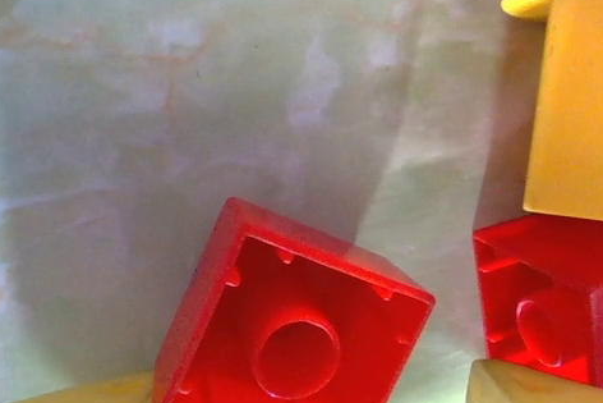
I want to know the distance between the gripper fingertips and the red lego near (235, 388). 0.022m.
